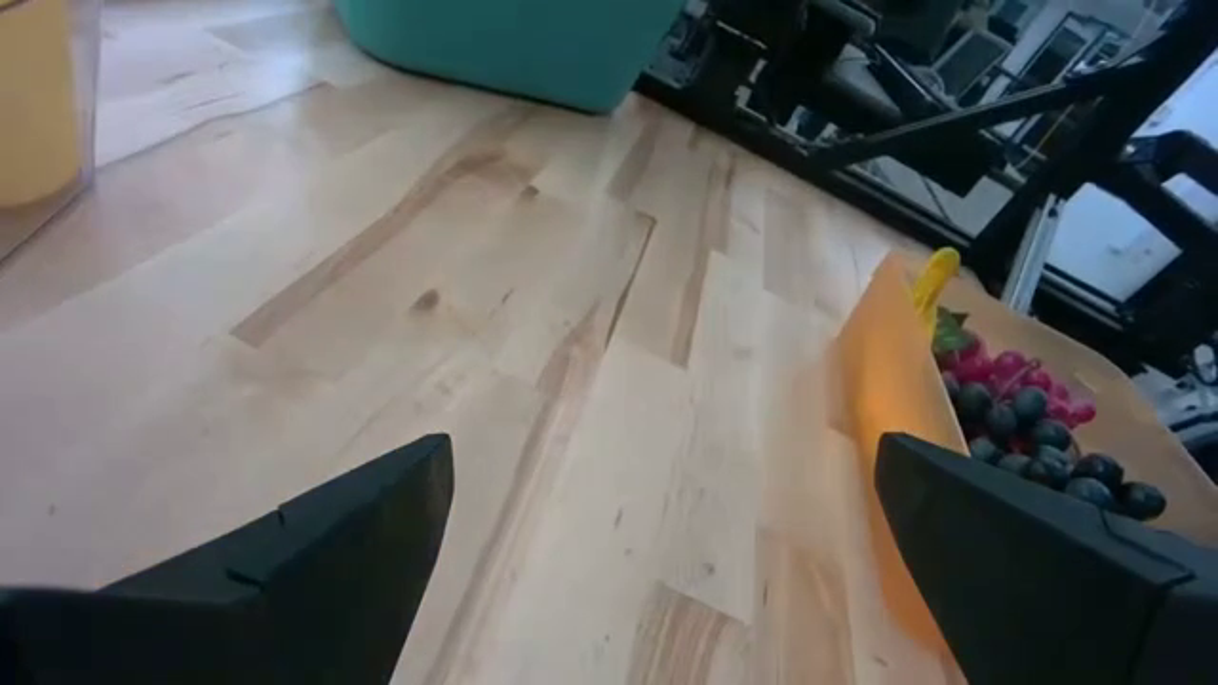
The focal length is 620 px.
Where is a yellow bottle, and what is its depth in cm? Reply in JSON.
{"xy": [40, 124], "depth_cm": 20.9}
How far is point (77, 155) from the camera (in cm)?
23.4
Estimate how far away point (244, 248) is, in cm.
25.7
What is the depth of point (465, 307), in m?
0.288
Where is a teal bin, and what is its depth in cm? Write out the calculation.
Location: (556, 50)
Endpoints: (373, 56), (651, 56)
Apparent size = 651 - 373 = 278 px
True size ≈ 22.0 cm
Depth = focal length · true size / apparent size = 620 · 22.0 / 278 = 49.1 cm
